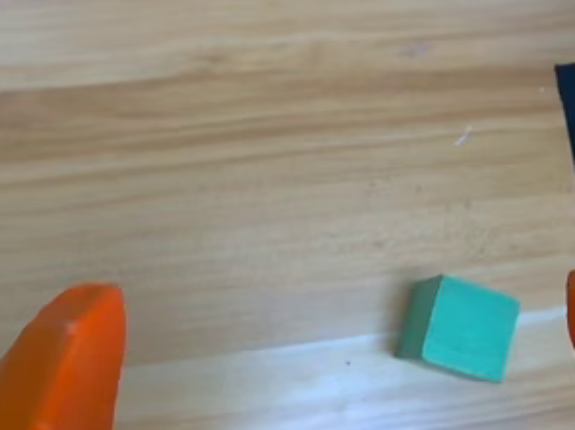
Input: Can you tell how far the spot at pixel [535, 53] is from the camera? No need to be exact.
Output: about 417 mm
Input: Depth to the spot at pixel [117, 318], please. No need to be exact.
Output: about 134 mm
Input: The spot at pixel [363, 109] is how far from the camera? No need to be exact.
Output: about 397 mm
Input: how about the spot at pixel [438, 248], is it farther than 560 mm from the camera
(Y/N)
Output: N
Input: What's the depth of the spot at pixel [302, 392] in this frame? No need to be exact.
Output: about 367 mm
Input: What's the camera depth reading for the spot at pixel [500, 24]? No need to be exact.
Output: about 417 mm
